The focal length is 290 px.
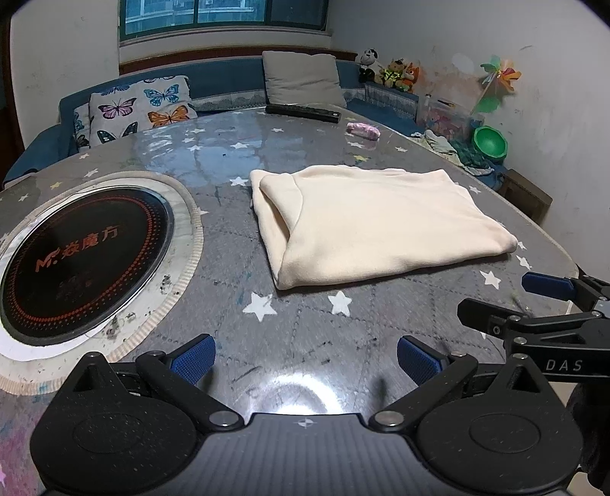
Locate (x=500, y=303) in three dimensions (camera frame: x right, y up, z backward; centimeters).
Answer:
(18.4, -3.4, -22.2)

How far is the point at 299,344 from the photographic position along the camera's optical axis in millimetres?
182

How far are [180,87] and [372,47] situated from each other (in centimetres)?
174.3

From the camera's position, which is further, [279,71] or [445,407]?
[279,71]

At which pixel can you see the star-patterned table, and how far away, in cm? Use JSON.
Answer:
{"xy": [305, 343], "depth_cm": 18.3}

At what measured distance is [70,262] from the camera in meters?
0.211

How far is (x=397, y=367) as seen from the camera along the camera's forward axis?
175mm

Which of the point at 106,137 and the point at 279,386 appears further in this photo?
the point at 106,137

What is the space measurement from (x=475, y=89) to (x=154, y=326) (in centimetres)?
213.3

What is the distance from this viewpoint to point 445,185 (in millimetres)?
329

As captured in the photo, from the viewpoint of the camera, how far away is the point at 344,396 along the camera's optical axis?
15.9 centimetres

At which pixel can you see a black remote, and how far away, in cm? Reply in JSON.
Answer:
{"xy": [302, 112], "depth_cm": 53.9}

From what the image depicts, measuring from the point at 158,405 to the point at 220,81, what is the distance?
1932mm

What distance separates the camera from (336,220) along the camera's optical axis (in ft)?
0.778

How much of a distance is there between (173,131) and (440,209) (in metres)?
0.478

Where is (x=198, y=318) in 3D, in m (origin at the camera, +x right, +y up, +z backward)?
(-0.077, -0.035, -0.187)

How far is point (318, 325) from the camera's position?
0.194m

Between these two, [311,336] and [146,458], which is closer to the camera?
[146,458]

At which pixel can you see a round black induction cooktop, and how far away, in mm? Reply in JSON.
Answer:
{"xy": [81, 259], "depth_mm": 216}

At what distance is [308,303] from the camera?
20.6cm

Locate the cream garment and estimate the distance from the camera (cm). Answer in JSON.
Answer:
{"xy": [375, 225], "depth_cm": 24.3}
